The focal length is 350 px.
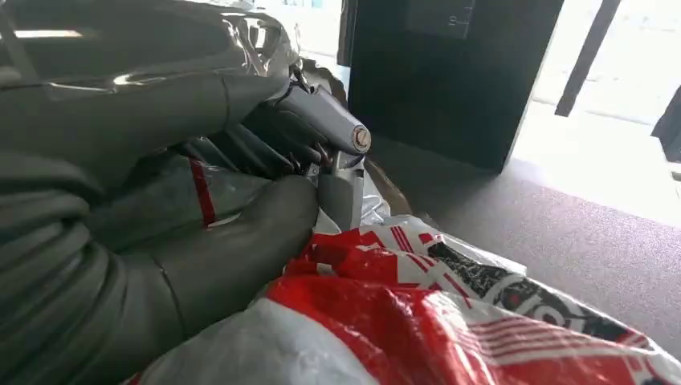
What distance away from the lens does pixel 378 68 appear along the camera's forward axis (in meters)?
0.312

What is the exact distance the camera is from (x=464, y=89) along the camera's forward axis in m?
0.284

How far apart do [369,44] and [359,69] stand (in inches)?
0.93

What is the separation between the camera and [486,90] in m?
0.277

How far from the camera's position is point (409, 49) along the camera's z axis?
292 mm

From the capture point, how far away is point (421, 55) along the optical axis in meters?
0.290

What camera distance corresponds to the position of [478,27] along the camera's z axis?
0.260m

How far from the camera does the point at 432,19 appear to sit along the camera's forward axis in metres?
0.273

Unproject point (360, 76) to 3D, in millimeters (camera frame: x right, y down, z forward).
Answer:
(19, -111, 325)

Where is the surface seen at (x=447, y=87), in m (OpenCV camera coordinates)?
(0.090, -0.090, 0.290)

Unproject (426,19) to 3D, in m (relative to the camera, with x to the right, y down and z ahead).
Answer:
(0.069, -0.139, 0.275)

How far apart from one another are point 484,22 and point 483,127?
80mm

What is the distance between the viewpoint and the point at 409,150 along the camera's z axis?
32.4 centimetres

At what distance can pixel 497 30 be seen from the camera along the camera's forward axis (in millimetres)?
255

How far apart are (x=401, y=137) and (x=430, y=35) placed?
9.1 centimetres

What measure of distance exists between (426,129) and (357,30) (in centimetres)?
10.6
